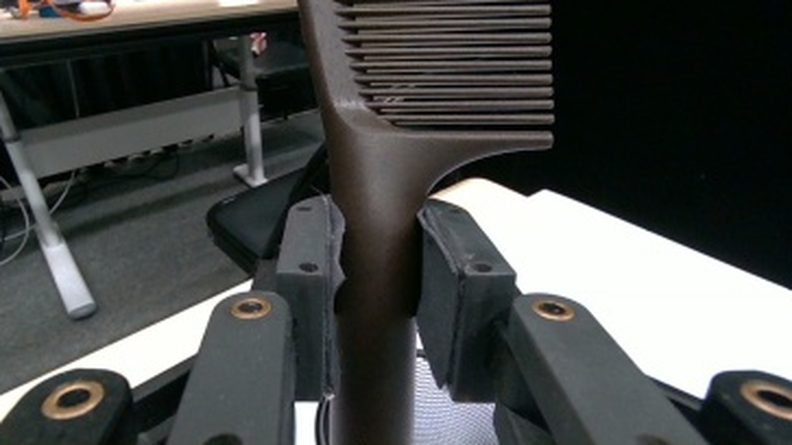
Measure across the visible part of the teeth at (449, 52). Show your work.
Physical size ≈ 4.1 cm
Endpoints: (348, 52), (550, 52)
Size in pixels = 550 - 348 = 202 px
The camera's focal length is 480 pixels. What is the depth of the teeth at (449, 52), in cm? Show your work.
Distance = focal length × physical size / size in pixels = 480 × 4.1 / 202 = 9.7 cm
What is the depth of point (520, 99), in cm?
9.6
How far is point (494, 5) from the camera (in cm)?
9.5
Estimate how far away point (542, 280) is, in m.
0.446
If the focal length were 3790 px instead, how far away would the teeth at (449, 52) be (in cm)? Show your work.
Distance = focal length × physical size / size in pixels = 3790 × 4.1 / 202 = 76.9 cm
